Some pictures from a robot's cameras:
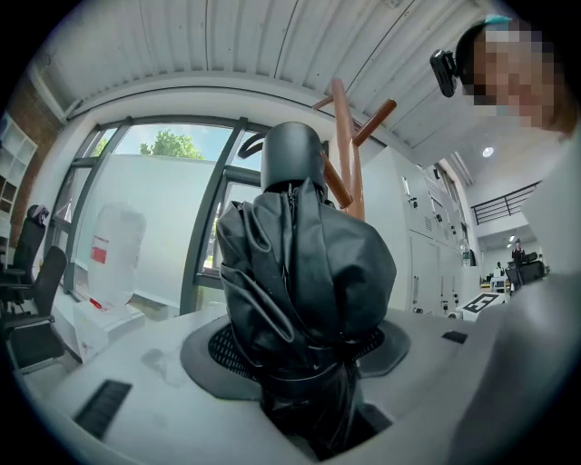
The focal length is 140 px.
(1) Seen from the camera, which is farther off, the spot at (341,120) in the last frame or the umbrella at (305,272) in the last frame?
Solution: the spot at (341,120) in the last frame
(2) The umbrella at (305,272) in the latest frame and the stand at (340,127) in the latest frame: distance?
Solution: about 243 millimeters
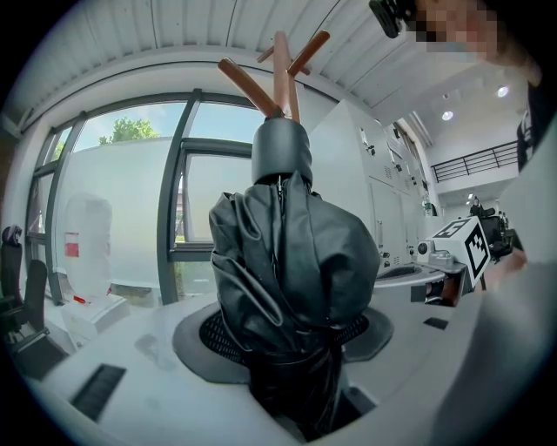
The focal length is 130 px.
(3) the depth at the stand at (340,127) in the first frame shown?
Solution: about 191 millimeters
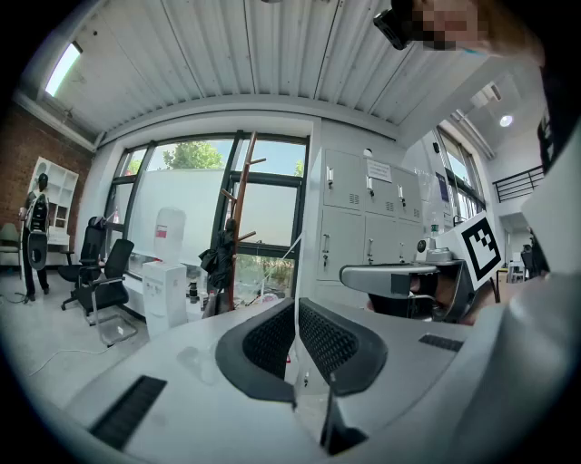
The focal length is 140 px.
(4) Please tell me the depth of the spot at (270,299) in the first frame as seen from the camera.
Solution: about 66 millimeters
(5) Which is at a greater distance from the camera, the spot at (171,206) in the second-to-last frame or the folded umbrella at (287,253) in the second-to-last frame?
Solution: the spot at (171,206) in the second-to-last frame
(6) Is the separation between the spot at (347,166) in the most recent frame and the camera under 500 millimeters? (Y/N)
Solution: N
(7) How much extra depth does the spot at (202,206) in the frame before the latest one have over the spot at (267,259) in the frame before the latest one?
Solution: about 880 millimeters
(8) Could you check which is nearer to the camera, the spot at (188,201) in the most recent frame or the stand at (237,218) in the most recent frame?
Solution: the stand at (237,218) in the most recent frame
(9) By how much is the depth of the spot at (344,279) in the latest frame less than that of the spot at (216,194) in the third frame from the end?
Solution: 795 millimeters
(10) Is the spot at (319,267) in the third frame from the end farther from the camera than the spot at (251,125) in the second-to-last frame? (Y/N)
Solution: N
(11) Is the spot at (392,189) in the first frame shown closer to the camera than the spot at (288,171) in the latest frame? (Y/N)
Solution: Y
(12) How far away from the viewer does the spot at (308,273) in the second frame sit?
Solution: about 65 millimeters
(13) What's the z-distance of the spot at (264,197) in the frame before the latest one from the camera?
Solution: about 81 millimeters
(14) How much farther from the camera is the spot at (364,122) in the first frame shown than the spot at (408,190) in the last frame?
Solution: 255 millimeters
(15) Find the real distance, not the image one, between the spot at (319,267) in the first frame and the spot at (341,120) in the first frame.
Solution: about 260 millimeters
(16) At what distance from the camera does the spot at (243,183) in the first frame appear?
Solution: about 1075 millimeters
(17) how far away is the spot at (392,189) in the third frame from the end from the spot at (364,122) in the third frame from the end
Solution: about 1199 millimeters
